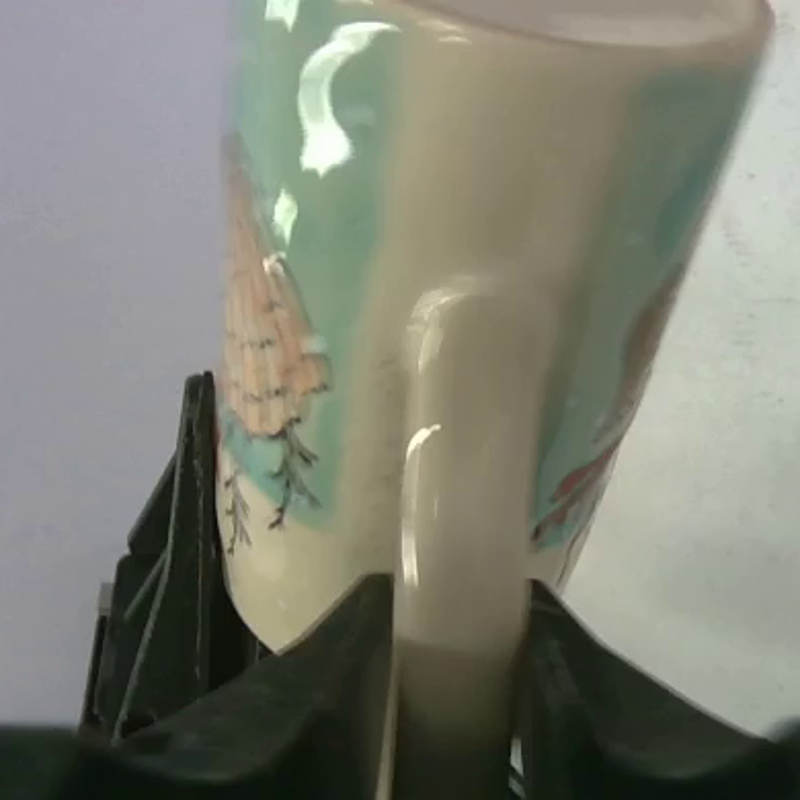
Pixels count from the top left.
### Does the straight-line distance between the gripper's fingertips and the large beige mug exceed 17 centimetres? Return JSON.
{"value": false}

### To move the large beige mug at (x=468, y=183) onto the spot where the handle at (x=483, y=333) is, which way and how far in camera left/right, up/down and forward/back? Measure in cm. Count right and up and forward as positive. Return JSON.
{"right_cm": 0.2, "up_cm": -1.8, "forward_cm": 0.7}

